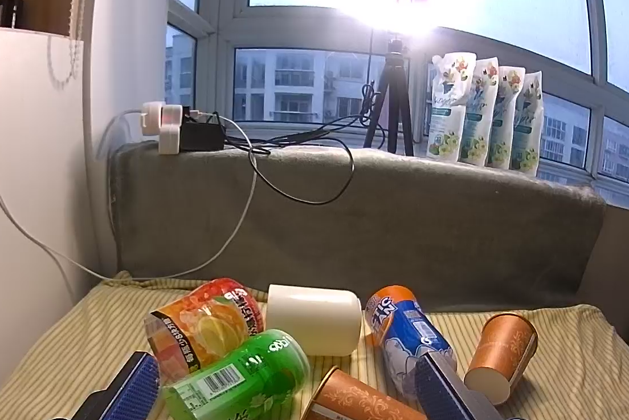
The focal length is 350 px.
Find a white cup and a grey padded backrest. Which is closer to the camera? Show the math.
White cup: pixel (314, 316), depth: about 34.0 cm
Grey padded backrest: pixel (351, 216), depth: about 47.0 cm
Compare the depths: 34.0 < 47.0
Closer to the camera: white cup
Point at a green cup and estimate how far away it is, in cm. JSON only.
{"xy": [237, 387], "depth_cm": 25.0}
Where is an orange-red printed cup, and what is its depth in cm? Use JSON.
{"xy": [203, 324], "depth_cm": 29.6}
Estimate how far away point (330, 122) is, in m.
1.177
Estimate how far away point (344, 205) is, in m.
0.465
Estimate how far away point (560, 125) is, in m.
1.056
